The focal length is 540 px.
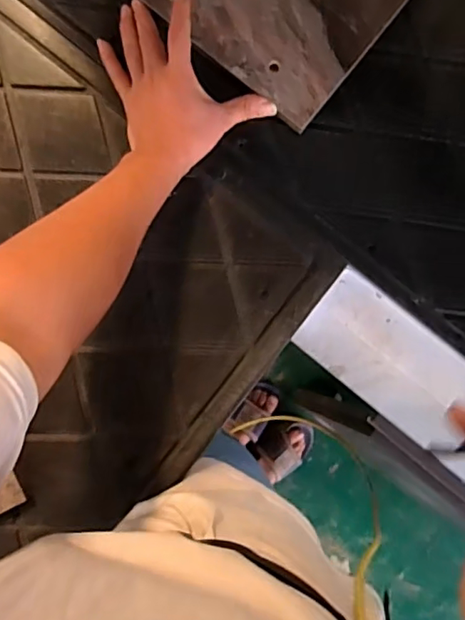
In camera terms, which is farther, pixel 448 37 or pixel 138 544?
pixel 448 37

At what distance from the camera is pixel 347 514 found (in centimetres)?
146.3

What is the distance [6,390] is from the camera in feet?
0.976

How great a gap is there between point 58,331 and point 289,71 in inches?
14.35

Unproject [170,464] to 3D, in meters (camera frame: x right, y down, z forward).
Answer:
(-0.063, 0.156, 0.568)

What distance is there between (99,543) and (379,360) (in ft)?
1.264

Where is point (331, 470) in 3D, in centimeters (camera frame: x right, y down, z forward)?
(26.4, 42.3, 147.9)

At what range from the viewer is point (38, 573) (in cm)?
27.9

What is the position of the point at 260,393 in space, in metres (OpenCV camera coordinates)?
(0.074, 0.214, 1.433)

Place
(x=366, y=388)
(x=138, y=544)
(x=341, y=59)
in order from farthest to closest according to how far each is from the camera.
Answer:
(x=366, y=388) → (x=341, y=59) → (x=138, y=544)

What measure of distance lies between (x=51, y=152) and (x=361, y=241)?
344mm

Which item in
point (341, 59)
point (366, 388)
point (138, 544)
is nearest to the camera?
point (138, 544)

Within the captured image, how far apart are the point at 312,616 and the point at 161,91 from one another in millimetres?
462

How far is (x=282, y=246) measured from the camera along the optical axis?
573mm

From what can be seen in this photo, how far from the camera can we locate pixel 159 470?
0.569 meters

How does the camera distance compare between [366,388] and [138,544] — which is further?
[366,388]

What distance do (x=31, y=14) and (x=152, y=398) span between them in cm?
42.7

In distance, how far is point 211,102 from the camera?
528mm

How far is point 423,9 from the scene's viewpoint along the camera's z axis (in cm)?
56.1

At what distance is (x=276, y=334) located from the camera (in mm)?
576

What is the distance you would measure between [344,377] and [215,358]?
0.240 m

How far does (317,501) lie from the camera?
1469 mm

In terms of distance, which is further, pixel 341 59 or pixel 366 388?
pixel 366 388
